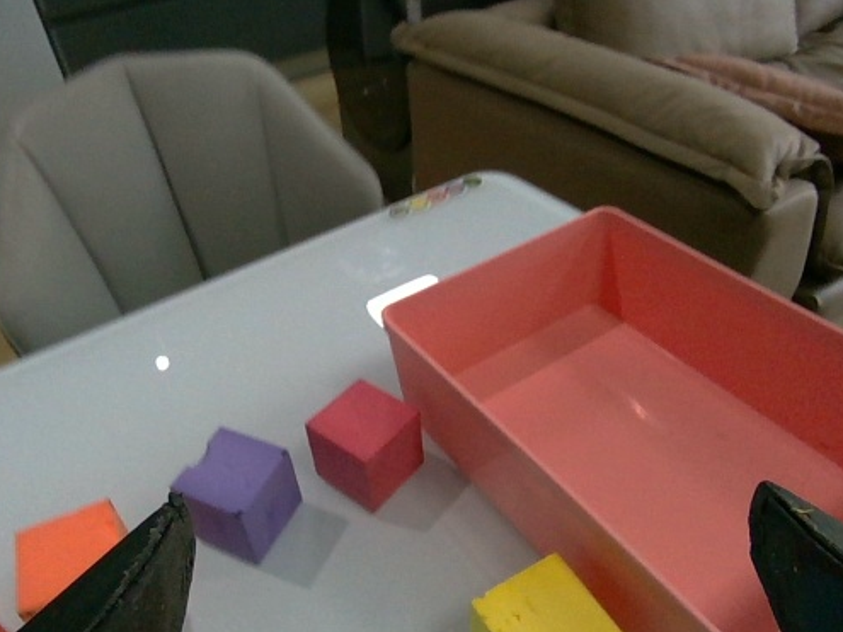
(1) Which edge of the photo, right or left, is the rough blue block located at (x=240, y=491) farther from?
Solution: right
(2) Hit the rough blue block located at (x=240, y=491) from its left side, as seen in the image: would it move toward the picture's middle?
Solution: yes
